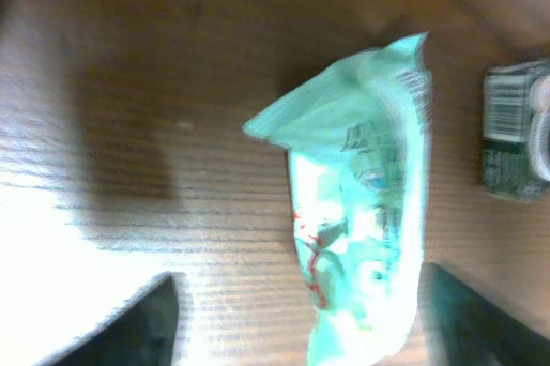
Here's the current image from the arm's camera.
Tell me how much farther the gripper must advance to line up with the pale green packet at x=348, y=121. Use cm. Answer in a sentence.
Along the tool axis, the pale green packet at x=348, y=121 sits beyond the tool tip by 3.3 cm.
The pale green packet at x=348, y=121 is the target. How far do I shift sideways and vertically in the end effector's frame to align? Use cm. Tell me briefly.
You'd move 1.6 cm right and 4.1 cm up.
